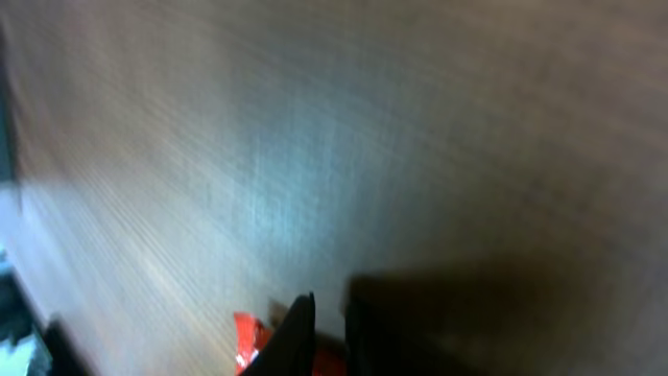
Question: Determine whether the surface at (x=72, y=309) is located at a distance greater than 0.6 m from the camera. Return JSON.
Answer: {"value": false}

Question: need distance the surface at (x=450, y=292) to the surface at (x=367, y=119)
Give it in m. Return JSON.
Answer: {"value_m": 0.046}

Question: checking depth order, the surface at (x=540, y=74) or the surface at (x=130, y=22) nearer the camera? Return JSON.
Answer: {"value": "surface at (x=540, y=74)"}

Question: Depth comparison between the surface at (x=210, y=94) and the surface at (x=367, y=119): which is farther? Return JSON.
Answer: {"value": "surface at (x=210, y=94)"}

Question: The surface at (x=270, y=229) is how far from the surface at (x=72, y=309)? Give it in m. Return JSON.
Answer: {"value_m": 0.277}

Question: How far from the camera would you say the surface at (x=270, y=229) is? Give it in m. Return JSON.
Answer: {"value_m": 0.112}

